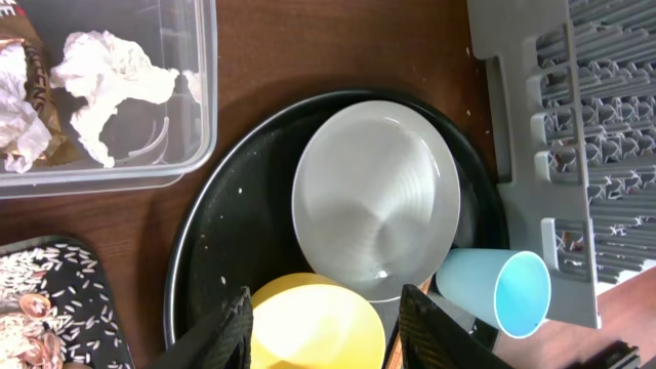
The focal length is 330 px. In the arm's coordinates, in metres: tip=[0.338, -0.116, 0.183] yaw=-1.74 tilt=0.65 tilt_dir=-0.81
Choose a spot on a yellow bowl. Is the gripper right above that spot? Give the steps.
Yellow bowl: pixel (318, 326)
Going straight down, the gripper lands at: (229, 236)
Gap right in the picture ≈ 0.071 m
Gap up in the picture ≈ -0.075 m
Picture right, in the arm's axes = (cos(yaw), sin(yaw)) = (cos(-1.74), sin(-1.74)) = (-0.168, -0.986)
Picture up, in the arm's axes = (-sin(yaw), cos(yaw)) = (0.986, -0.168)
Move = gap right × picture right + gap up × picture up = 0.071 × (-0.168, -0.986) + (-0.075) × (0.986, -0.168) = (-0.086, -0.057) m
Target = tip + move = (0.338, -0.116) + (-0.086, -0.057) = (0.252, -0.173) m
Length of the move = √((-0.086)² + (-0.057)²) = 0.103 m
Lined up (within 0.02 m)? 0.103 ≥ 0.02, so no
